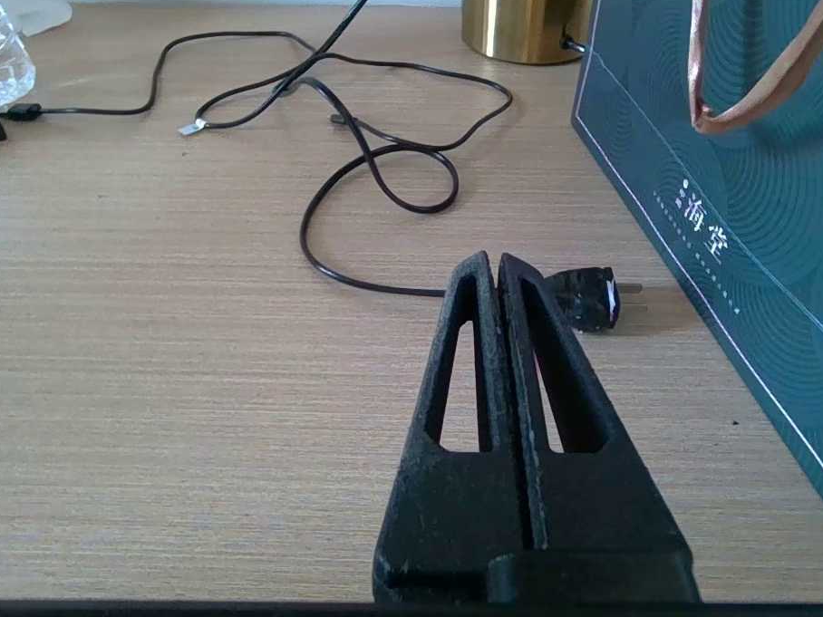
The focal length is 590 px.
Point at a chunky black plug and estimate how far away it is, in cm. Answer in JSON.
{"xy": [588, 299], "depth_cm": 28.0}
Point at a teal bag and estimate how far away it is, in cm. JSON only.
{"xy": [815, 191], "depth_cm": 20.5}
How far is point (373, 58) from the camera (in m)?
0.47
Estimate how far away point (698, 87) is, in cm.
21.8
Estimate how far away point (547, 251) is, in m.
0.33
